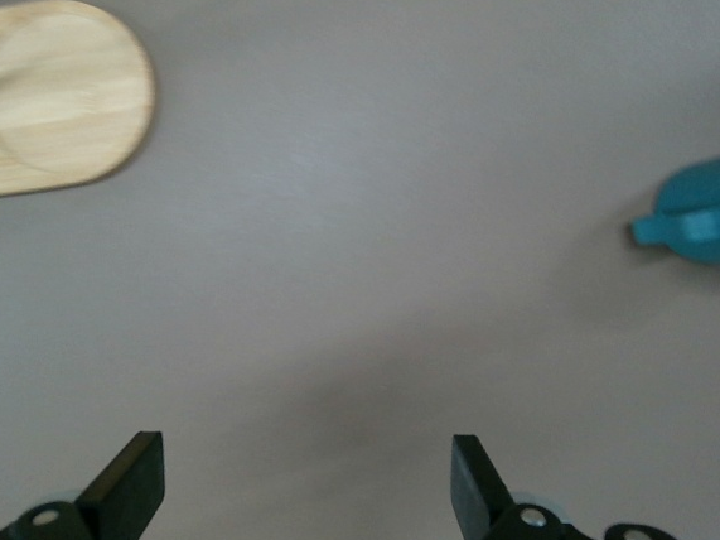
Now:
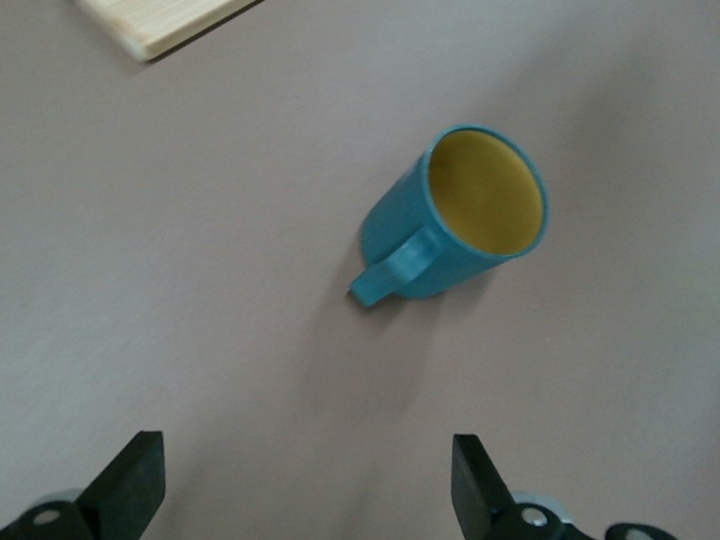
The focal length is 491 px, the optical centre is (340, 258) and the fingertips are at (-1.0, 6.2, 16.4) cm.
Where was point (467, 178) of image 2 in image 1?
out of view
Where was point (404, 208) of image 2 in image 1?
out of view
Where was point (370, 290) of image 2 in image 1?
[650, 234]
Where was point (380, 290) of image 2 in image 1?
[658, 237]
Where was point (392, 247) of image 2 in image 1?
[688, 207]
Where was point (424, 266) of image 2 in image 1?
[710, 236]
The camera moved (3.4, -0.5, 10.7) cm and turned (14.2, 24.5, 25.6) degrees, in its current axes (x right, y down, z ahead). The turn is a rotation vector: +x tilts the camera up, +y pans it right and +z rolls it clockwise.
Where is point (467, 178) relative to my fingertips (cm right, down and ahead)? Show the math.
Match in image 1: out of view, so can't triangulate
Estimated depth ≈ 30.9 cm
Right of the camera = (x - centre x) · depth / focal length = (467 - 340) · 30.9 / 491 = 8.0 cm
Down from the camera = (y - centre y) · depth / focal length = (178 - 258) · 30.9 / 491 = -5.0 cm
From the fingertips = (right, down, depth) - fingertips = (8.0, -5.0, 30.9) - (-1.0, 6.2, 16.4) = (9.0, -11.2, 14.5) cm
Between the fingers? no
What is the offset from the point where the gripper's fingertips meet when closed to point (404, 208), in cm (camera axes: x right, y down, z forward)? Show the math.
Match in image 1: out of view, so can't triangulate
Estimated depth ≈ 27.1 cm
Right of the camera = (x - centre x) · depth / focal length = (404 - 340) · 27.1 / 491 = 3.5 cm
Down from the camera = (y - centre y) · depth / focal length = (208 - 258) · 27.1 / 491 = -2.8 cm
From the fingertips = (right, down, depth) - fingertips = (3.5, -2.8, 27.1) - (-1.0, 6.2, 16.4) = (4.5, -9.0, 10.7) cm
Between the fingers? no
